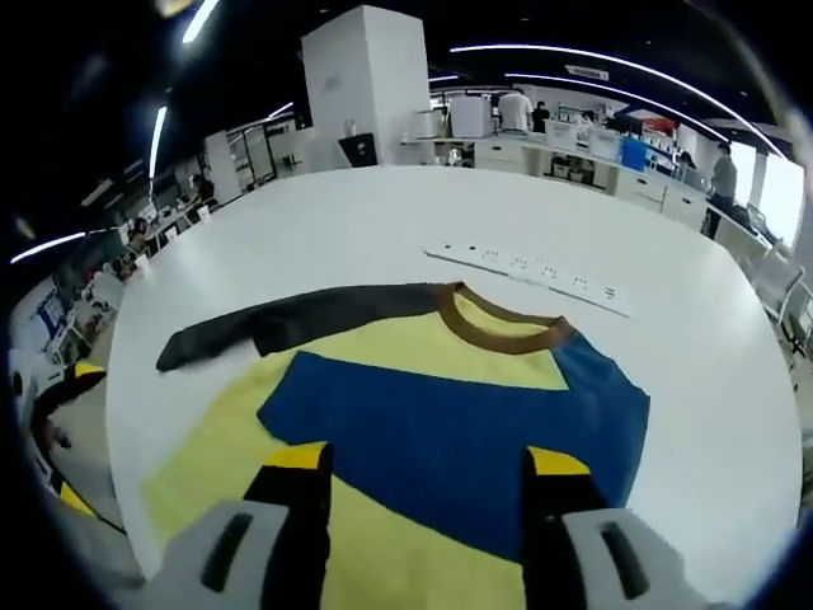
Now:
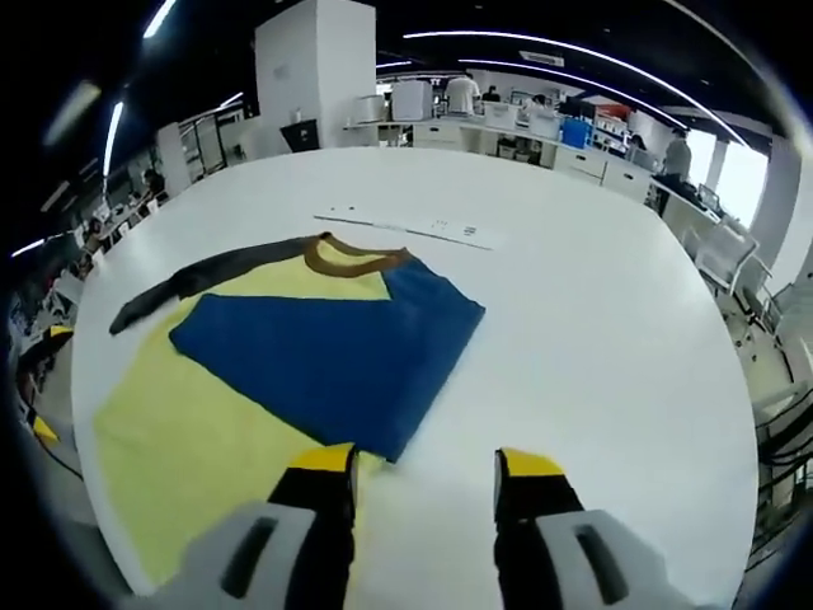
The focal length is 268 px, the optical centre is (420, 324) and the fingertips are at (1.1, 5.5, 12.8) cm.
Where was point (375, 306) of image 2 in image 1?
[552, 398]
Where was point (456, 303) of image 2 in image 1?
[627, 392]
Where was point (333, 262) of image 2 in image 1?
[485, 329]
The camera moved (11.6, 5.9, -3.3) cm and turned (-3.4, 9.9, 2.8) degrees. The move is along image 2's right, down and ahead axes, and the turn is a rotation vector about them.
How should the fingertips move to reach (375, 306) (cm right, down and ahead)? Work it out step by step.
Same point in image 1: (552, 398)
Lens distortion: too large to triangulate
Estimated depth ≈ 23.9 cm
Right of the camera = (x - centre x) * depth / focal length = (375 - 420) * 23.9 / 268 = -4.0 cm
Down from the camera = (y - centre y) * depth / focal length = (306 - 324) * 23.9 / 268 = -1.6 cm
Offset = (right, down, depth) - fingertips = (-4.0, -1.6, 23.9) - (1.1, 5.5, 12.8) = (-5.1, -7.1, 11.1) cm
Is that point where the fingertips would close? no
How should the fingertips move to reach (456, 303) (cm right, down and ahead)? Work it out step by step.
Same point in image 1: (627, 392)
Lens distortion: too large to triangulate
Estimated depth ≈ 24.0 cm
Right of the camera = (x - centre x) * depth / focal length = (456 - 420) * 24.0 / 268 = 3.2 cm
Down from the camera = (y - centre y) * depth / focal length = (303 - 324) * 24.0 / 268 = -1.9 cm
Offset = (right, down, depth) - fingertips = (3.2, -1.9, 24.0) - (1.1, 5.5, 12.8) = (2.1, -7.4, 11.2) cm
Is that point where the fingertips would close? no
